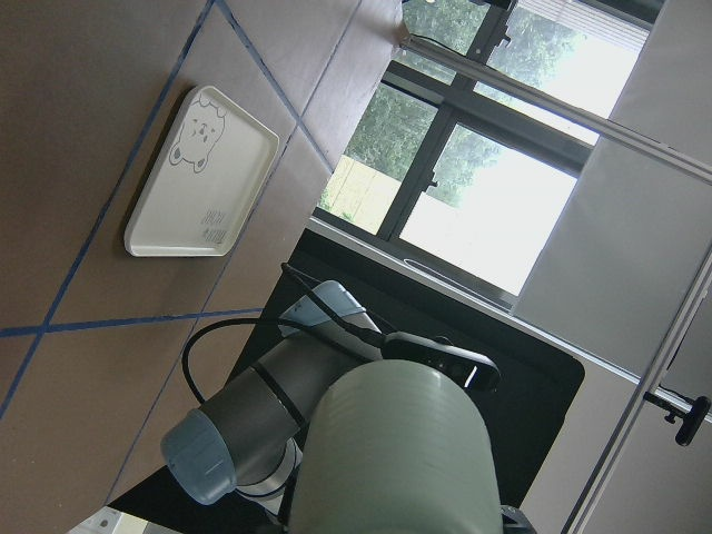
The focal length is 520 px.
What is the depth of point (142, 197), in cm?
58.6
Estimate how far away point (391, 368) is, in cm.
17.4
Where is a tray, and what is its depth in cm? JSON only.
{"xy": [206, 178], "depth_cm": 71.0}
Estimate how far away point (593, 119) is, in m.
1.259
